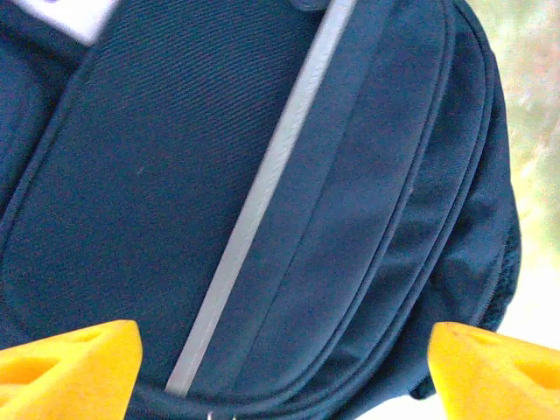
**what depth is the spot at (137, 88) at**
15.5cm or so.

